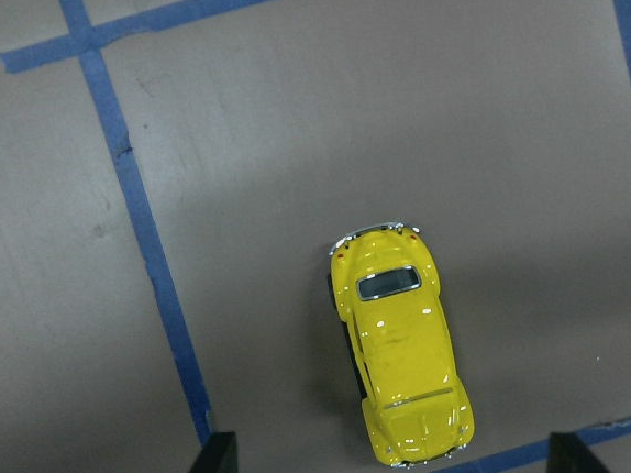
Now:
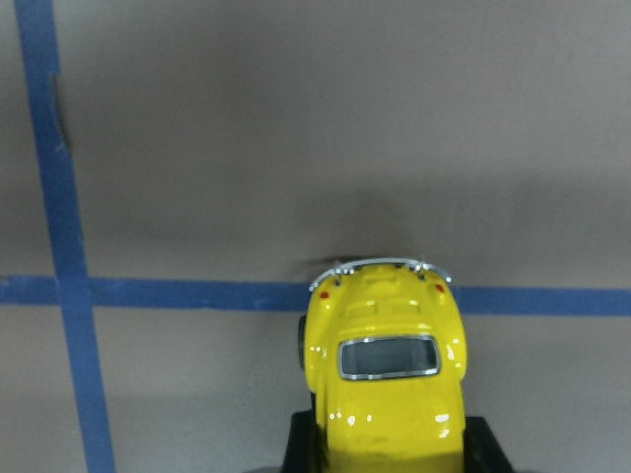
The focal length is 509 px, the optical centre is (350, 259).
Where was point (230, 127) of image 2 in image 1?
[301, 410]
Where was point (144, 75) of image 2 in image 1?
[244, 395]
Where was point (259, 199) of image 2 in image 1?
[330, 449]
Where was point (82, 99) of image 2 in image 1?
[209, 419]
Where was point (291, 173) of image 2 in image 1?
[346, 427]
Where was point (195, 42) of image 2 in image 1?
[270, 368]
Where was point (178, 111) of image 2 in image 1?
[268, 410]
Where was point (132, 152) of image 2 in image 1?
[244, 442]
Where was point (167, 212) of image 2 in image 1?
out of view
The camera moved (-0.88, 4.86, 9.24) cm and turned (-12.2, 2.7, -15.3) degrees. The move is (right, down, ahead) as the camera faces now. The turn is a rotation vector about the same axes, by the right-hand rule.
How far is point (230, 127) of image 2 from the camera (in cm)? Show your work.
Match in image 1: (301, 410)
Lens distortion: small
Corrected for the turn = (301, 410) rotated by (12.2, -2.7, 15.3) degrees = (256, 279)
Disparity in y = 279 - 127 = 152 px
Pixels from centre = 279 - 259 = 20 px
Depth = (focal length · move down - pixels from centre · move ahead) / disparity = (509 · 4.86 - 20 · 9.24) / 152 = (2473.74 - 184.8) / 152 = 2288.94 / 152 = 15.1 cm
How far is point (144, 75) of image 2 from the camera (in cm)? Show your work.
Match in image 1: (244, 395)
Lens distortion: small
Corrected for the turn = (244, 395) rotated by (12.2, -2.7, 15.3) degrees = (205, 251)
Disparity in y = 251 - 75 = 176 px
Pixels from centre = 251 - 259 = -8 px
Depth = (focal length · move down - pixels from centre · move ahead) / disparity = (509 · 4.86 - (-8) · 9.24) / 176 = (2473.74 - (-73.92)) / 176 = 2547.66 / 176 = 14.5 cm
